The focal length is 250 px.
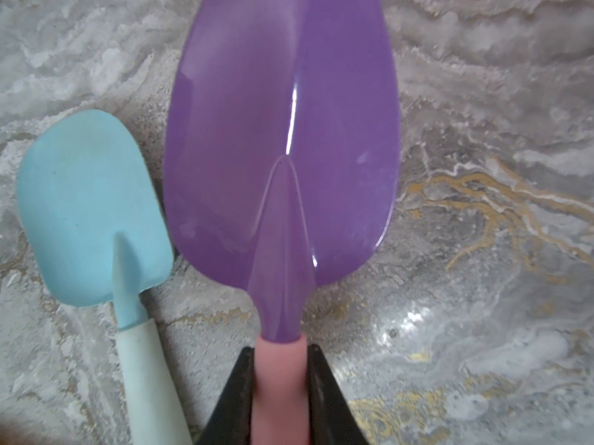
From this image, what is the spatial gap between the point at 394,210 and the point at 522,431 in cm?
10.3

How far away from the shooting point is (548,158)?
4.14 inches

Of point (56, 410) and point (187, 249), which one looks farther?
point (56, 410)

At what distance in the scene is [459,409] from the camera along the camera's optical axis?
11.3 cm

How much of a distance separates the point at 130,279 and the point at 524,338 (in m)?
0.18

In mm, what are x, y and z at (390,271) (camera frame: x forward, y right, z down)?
(114, 42, 20)

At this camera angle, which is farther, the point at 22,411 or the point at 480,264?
the point at 22,411

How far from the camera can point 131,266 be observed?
12.3 cm

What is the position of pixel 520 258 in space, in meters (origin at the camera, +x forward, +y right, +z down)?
(0.108, 0.093, 0.014)

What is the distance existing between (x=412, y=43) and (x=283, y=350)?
126 mm

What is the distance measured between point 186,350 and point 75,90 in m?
0.15

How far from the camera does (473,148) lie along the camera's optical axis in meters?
0.11

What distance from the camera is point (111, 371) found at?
0.14 meters

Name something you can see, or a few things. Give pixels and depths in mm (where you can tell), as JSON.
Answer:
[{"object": "purple shovel", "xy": [283, 154]}, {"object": "neighbour shovel", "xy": [90, 207], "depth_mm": 124}]

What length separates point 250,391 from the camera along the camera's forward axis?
7.6cm

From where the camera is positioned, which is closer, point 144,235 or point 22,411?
point 144,235

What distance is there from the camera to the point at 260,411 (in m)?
0.07

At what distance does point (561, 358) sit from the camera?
0.11 metres
